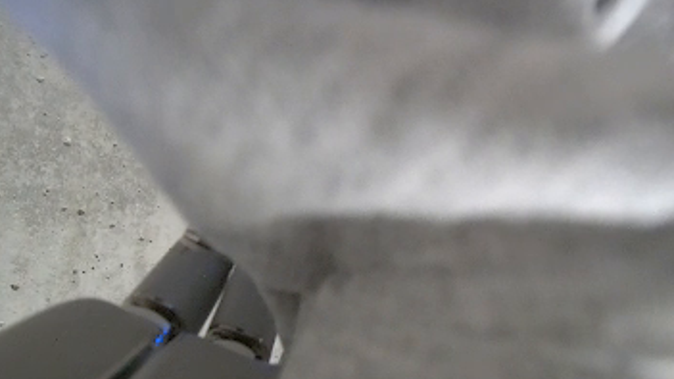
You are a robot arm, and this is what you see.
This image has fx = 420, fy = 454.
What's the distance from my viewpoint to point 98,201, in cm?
~37.4 cm

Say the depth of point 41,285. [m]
~0.340 m

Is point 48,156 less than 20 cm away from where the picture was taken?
no

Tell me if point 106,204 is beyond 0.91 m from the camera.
no

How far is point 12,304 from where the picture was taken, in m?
~0.323 m

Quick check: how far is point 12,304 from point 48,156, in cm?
~10.4 cm

